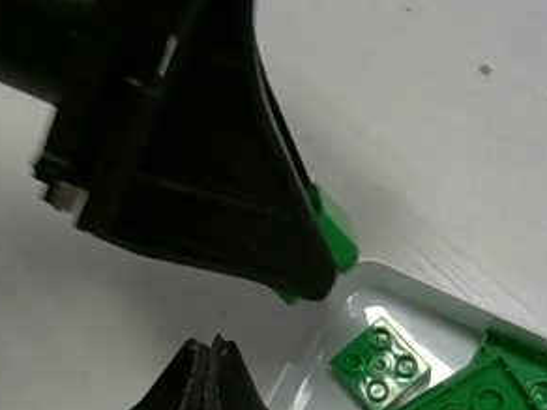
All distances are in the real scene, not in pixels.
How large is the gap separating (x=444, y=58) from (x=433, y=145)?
50 mm

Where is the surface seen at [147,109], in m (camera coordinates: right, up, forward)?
(-0.033, 0.025, 0.196)

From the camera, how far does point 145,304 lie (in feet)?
1.209

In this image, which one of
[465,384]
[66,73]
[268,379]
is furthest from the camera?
[268,379]

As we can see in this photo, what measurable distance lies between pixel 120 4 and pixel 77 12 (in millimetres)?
16

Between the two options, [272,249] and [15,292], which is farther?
[15,292]

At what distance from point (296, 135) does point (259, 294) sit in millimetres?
88

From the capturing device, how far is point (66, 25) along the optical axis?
0.201 meters

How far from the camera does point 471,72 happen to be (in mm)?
386

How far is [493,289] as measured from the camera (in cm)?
33.9

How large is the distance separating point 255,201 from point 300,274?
0.101ft

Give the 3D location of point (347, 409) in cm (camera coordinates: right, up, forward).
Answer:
(3.3, -9.2, 32.6)

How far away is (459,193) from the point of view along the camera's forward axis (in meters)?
0.361

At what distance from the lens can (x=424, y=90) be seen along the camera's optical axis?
1.269 ft

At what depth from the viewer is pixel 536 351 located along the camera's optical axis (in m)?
0.309

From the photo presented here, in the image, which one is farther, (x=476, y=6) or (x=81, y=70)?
(x=476, y=6)

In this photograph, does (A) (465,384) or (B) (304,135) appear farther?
(B) (304,135)

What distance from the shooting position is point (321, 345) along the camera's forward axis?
13.40 inches

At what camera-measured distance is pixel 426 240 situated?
13.95 inches

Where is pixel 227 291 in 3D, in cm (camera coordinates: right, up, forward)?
(-2.3, -4.3, 36.3)

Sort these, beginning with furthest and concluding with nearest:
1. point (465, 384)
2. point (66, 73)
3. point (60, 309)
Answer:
point (60, 309), point (465, 384), point (66, 73)

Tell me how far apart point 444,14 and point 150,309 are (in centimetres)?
21.9

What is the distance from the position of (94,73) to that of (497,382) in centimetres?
21.1
